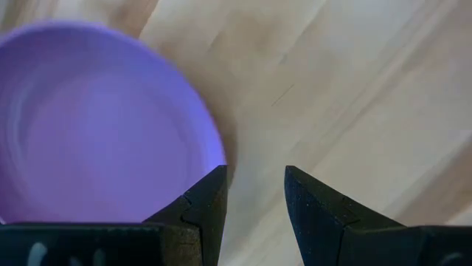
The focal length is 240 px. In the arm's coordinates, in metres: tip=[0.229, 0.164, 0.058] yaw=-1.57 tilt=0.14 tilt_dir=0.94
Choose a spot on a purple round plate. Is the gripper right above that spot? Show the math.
Purple round plate: pixel (110, 142)
Spot straight below the gripper: (262, 135)
Error right in the picture: about -0.120 m
Error up in the picture: about -0.009 m
Picture right, in the arm's axes = (cos(yaw), sin(yaw)) = (cos(-1.57), sin(-1.57)) = (0.001, -1.000)
Picture up, in the arm's axes = (-sin(yaw), cos(yaw)) = (1.000, 0.001)
Move = error right * picture right + error up * picture up = -0.120 * (0.001, -1.000) + (-0.009) * (1.000, 0.001) = (-0.009, 0.120) m
Goal = tip + move = (0.229, 0.164) + (-0.009, 0.120) = (0.220, 0.284) m
Distance to move = sqrt((-0.009)^2 + 0.120^2) = 0.120 m
Lined up (within 0.02 m)? 0.120 >= 0.02, so no
